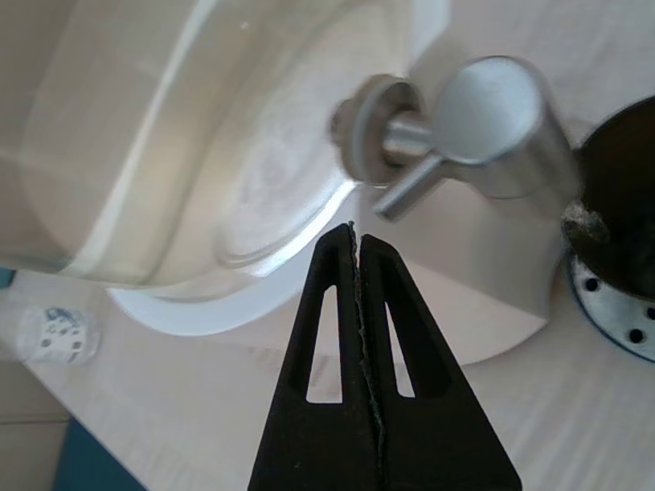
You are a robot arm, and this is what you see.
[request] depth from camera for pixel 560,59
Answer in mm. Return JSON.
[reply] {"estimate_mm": 386}
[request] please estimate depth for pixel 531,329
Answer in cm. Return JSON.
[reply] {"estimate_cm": 32.5}
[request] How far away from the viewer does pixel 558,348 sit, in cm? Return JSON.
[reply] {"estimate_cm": 33.2}
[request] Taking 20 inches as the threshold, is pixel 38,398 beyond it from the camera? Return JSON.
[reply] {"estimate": true}
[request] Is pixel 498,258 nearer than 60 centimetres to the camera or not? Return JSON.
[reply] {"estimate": true}
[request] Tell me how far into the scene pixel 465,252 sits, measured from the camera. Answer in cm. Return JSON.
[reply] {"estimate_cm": 22.3}
